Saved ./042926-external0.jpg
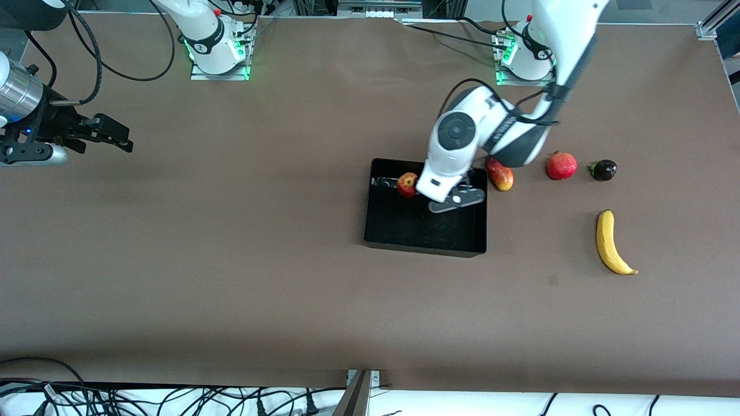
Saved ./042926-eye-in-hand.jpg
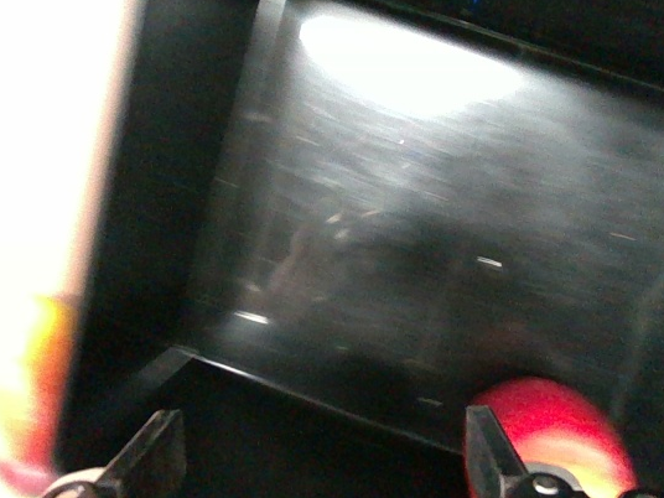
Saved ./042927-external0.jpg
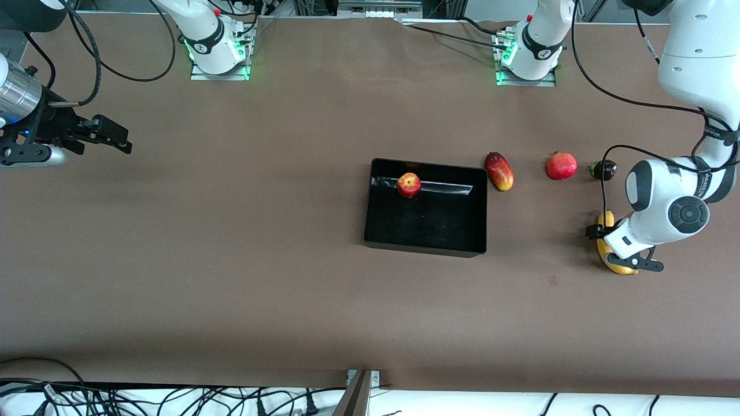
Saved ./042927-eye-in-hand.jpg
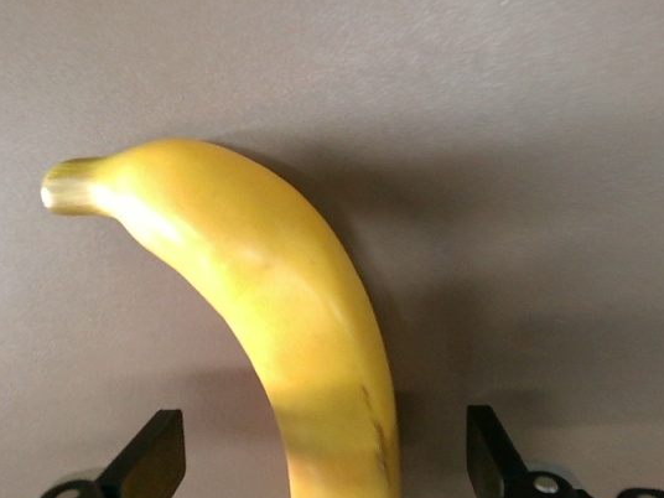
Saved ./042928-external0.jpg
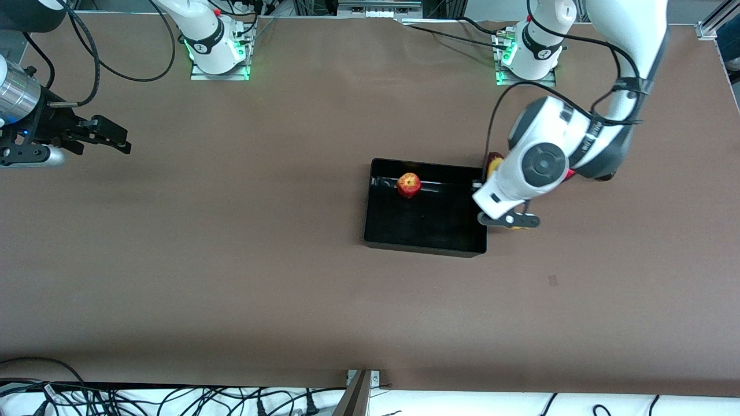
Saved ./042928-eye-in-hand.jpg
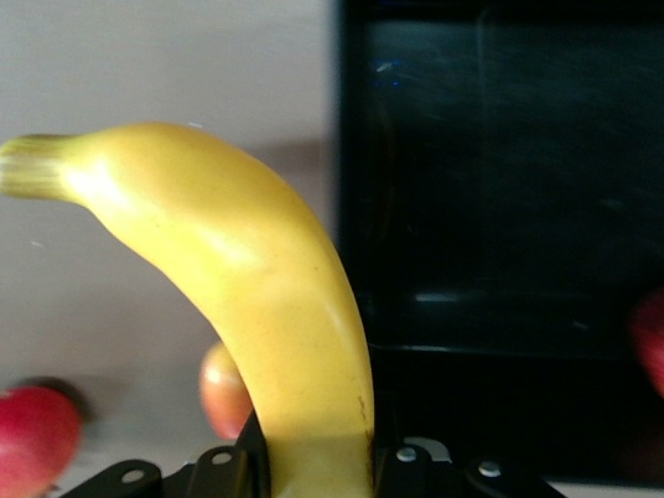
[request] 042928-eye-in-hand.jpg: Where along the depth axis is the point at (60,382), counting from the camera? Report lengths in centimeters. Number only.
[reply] 38.7
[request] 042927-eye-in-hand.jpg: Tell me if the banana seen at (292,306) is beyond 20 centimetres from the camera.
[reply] no
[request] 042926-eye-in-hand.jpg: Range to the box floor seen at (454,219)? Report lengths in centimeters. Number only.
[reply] 24.6
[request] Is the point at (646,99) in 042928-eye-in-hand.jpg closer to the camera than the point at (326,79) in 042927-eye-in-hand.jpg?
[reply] no
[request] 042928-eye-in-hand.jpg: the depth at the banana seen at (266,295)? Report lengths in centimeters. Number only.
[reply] 11.4
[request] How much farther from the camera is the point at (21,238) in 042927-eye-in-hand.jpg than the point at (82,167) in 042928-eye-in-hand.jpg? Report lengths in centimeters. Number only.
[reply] 4.8
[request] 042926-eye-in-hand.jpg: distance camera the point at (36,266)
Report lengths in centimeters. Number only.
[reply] 29.9
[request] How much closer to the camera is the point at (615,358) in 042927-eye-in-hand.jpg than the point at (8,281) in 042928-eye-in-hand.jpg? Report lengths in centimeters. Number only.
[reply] 21.3
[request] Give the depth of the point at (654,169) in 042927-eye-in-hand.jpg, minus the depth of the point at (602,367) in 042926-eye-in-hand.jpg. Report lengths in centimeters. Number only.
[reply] -12.3
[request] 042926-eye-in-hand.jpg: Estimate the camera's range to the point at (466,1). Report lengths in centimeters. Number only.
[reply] 19.5
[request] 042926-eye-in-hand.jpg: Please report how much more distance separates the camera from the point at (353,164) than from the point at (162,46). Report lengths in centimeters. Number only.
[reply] 6.5
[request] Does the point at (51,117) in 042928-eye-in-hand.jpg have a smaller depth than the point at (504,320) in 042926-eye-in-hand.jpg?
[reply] no
